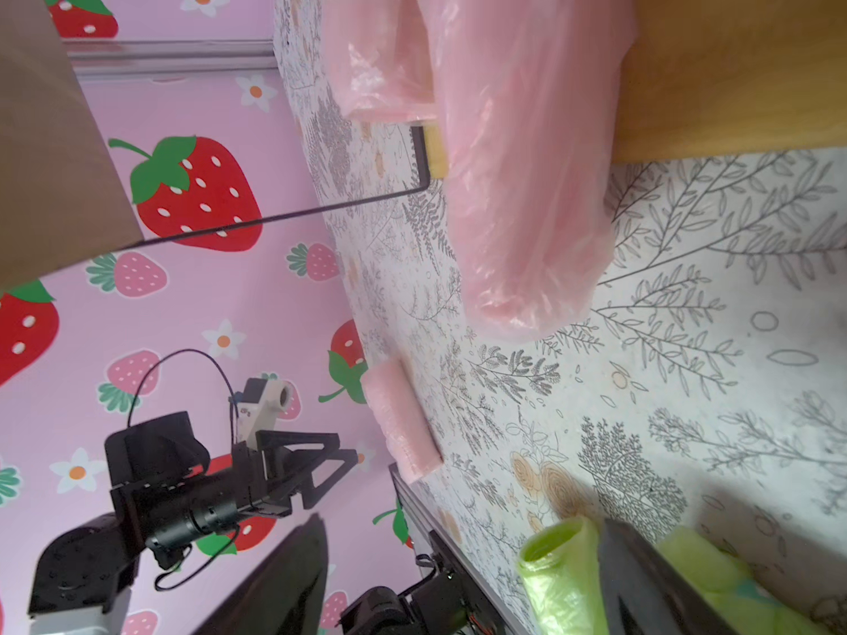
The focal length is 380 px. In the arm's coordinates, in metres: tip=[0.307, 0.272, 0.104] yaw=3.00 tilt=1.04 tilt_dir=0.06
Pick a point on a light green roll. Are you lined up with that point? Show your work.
Light green roll: at (558, 558)
Going straight down, the gripper lands at: (697, 399)
Error right in the picture: about -0.013 m
Error up in the picture: about -0.099 m
Picture right, in the arm's axes = (cos(yaw), sin(yaw)) = (cos(3.00), sin(3.00)) = (-0.990, 0.141)
Picture up, in the arm's axes = (-sin(yaw), cos(yaw)) = (-0.141, -0.990)
Move = error right * picture right + error up * picture up = -0.013 * (-0.990, 0.141) + (-0.099) * (-0.141, -0.990) = (0.027, 0.096) m
Target = tip + move = (0.307, 0.272) + (0.027, 0.096) = (0.334, 0.368) m
Length of the move = sqrt(0.027^2 + 0.096^2) = 0.100 m
Lined up (within 0.02 m)? 0.100 >= 0.02, so no
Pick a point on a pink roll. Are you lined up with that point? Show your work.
Pink roll: at (388, 390)
Going straight down, the gripper lands at: (697, 399)
Error right in the picture: about -0.277 m
Error up in the picture: about -0.216 m (measured parallel to the ground, though from here the point appears above the landing spot)
Picture right, in the arm's axes = (cos(yaw), sin(yaw)) = (cos(3.00), sin(3.00)) = (-0.990, 0.141)
Picture up, in the arm's axes = (-sin(yaw), cos(yaw)) = (-0.141, -0.990)
Move = error right * picture right + error up * picture up = -0.277 * (-0.990, 0.141) + (-0.216) * (-0.141, -0.990) = (0.305, 0.175) m
Target = tip + move = (0.307, 0.272) + (0.305, 0.175) = (0.612, 0.447) m
Length of the move = sqrt(0.305^2 + 0.175^2) = 0.352 m
Lined up (within 0.02 m)? 0.352 >= 0.02, so no
